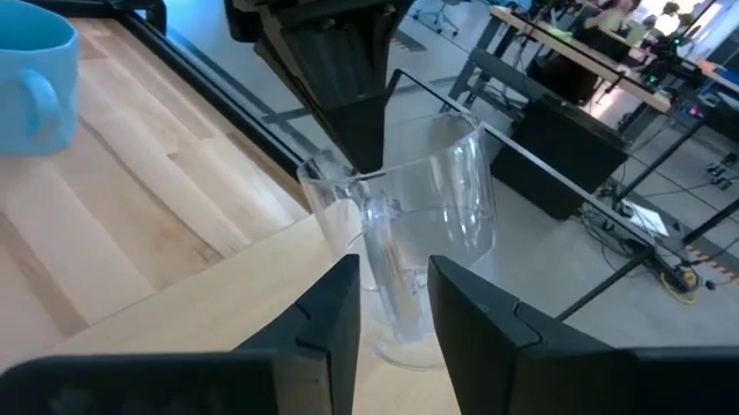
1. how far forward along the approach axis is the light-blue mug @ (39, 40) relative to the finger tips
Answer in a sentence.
The approach-axis offset between the TCP and the light-blue mug @ (39, 40) is 249 mm.
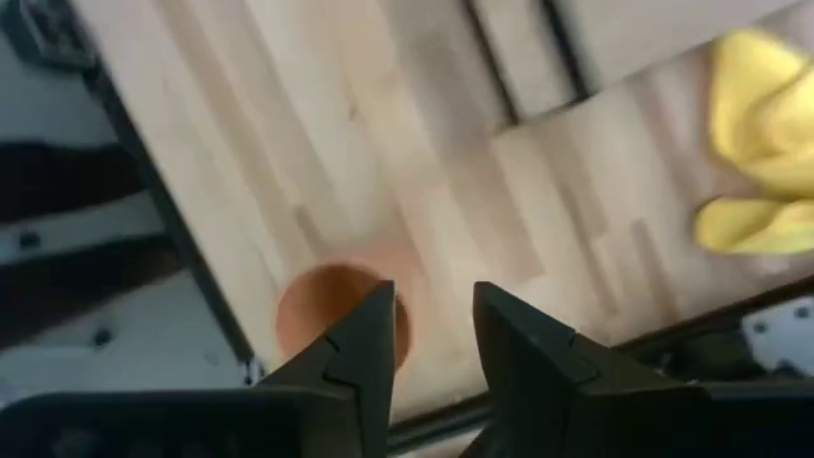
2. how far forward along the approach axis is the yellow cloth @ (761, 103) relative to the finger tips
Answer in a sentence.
The approach-axis offset between the TCP and the yellow cloth @ (761, 103) is 208 mm.
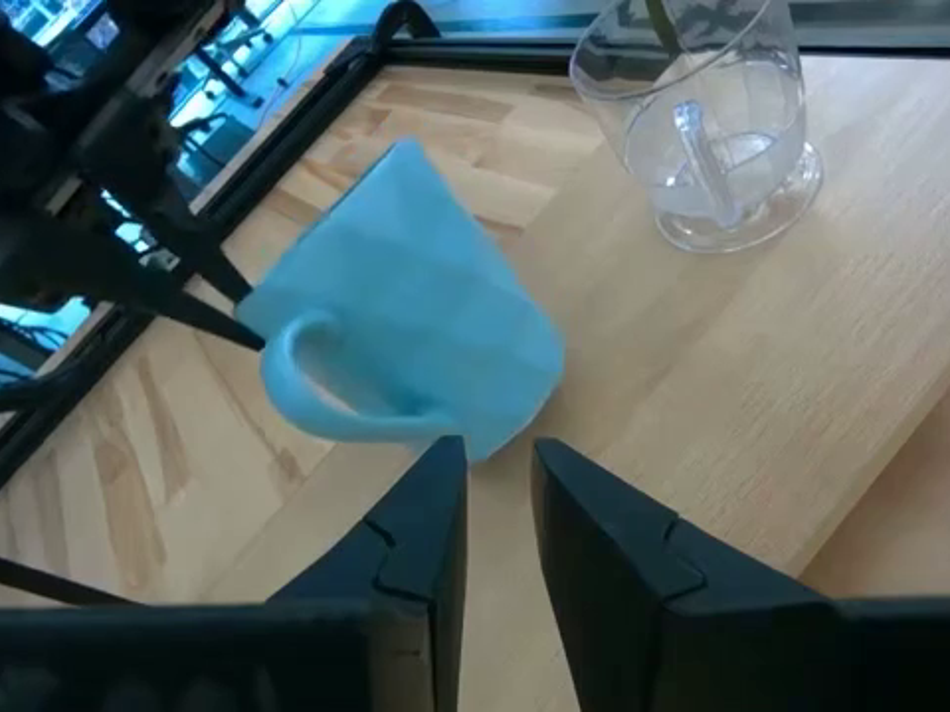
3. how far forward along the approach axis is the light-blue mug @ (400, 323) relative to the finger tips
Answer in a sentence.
The approach-axis offset between the TCP and the light-blue mug @ (400, 323) is 111 mm.
